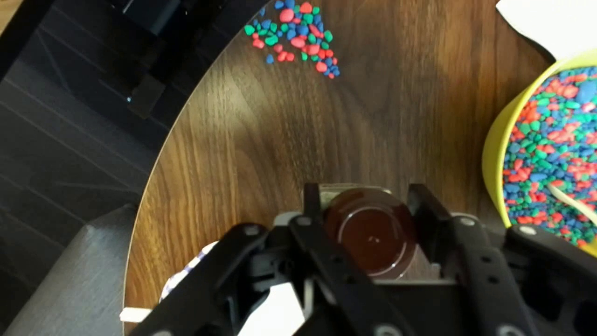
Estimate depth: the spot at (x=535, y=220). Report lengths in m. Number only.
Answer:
0.276
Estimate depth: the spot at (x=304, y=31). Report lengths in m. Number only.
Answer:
0.268
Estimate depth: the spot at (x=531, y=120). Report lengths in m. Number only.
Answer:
0.261
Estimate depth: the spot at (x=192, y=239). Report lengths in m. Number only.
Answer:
0.290
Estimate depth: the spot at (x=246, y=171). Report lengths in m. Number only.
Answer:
0.285
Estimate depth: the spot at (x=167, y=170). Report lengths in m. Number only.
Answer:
0.278
